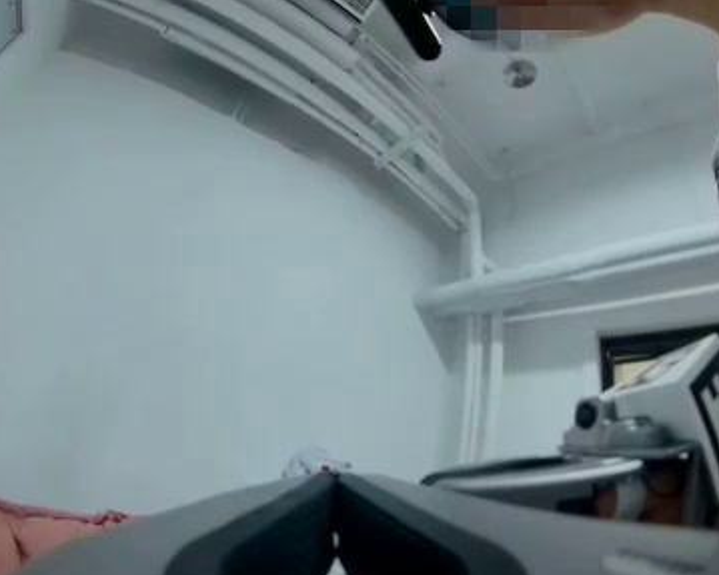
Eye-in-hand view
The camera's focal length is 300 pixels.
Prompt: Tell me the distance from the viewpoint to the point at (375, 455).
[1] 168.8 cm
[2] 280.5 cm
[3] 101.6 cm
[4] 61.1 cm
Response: 1

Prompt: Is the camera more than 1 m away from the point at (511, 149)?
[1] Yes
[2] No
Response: 1

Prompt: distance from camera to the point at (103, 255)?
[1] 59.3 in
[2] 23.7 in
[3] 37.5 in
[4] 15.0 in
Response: 3

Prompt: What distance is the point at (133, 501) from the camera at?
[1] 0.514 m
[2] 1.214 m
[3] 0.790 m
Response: 3

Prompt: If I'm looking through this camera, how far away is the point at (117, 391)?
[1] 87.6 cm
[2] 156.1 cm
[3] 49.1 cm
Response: 1

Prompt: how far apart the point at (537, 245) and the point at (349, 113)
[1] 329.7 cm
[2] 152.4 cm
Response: 2

